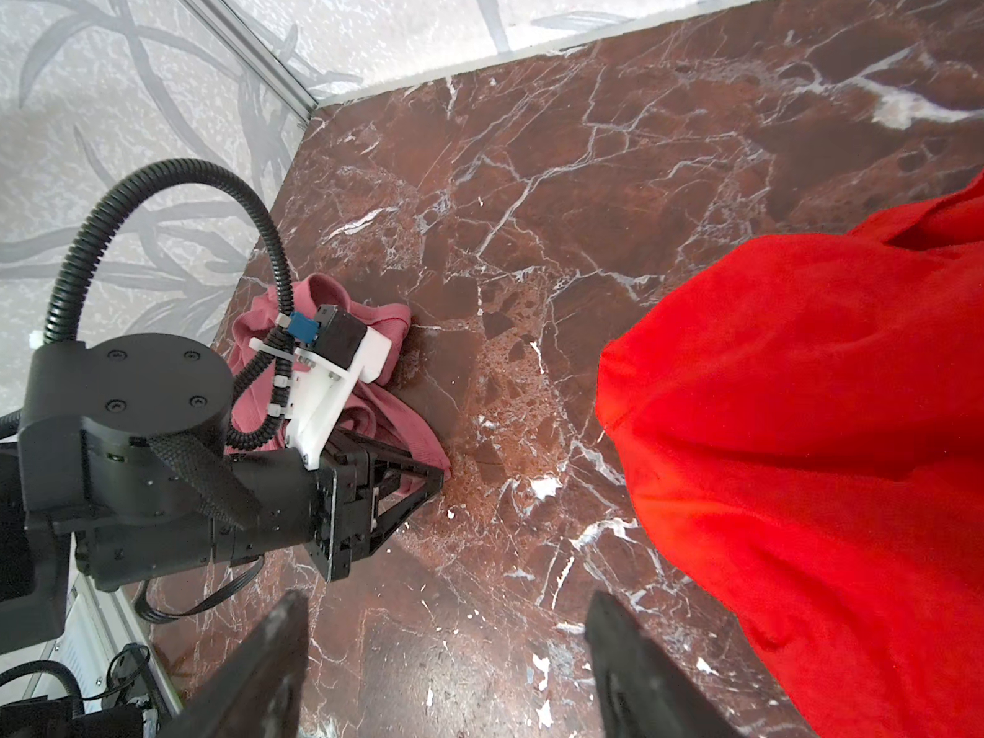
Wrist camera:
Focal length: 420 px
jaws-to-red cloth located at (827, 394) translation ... 150 mm right, then 8 mm up, then 76 mm forward
